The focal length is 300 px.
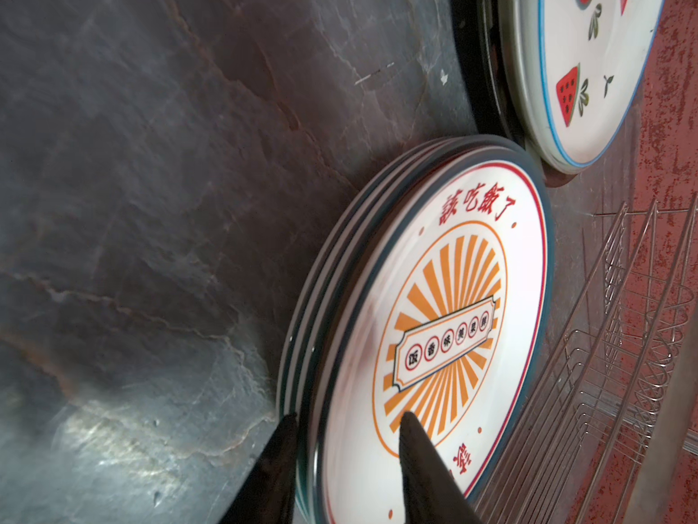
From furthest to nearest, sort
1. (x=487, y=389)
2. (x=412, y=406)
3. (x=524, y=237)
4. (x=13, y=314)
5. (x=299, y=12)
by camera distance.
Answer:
(x=487, y=389), (x=524, y=237), (x=412, y=406), (x=299, y=12), (x=13, y=314)

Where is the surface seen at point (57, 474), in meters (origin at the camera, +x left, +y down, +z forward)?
(0.087, 0.059, 0.091)

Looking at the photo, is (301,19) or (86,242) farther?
(301,19)

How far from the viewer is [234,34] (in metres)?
0.10

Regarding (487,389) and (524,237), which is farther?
(487,389)

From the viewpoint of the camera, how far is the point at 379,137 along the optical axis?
0.459 feet

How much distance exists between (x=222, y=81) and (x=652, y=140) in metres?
0.60

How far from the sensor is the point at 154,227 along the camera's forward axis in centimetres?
9.4

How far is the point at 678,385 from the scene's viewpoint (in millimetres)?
201

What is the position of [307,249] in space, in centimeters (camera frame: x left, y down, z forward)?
(1.8, -0.5, 12.8)

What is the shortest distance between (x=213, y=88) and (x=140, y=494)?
131 millimetres

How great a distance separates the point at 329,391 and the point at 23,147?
0.327 feet

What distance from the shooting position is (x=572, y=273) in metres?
0.36

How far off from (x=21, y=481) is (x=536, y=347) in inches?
10.30

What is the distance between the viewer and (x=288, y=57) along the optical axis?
0.355 ft

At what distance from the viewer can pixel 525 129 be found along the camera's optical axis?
0.534 feet

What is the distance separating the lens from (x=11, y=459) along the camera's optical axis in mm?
84

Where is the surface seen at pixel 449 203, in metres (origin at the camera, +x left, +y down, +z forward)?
(-0.041, -0.022, 0.122)

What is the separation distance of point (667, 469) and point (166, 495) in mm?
266

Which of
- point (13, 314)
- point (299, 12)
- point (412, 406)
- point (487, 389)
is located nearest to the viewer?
point (13, 314)

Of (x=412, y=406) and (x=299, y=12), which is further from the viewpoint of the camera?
(x=412, y=406)

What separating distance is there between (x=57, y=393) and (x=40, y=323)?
2.0cm

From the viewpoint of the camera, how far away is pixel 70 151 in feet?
0.26
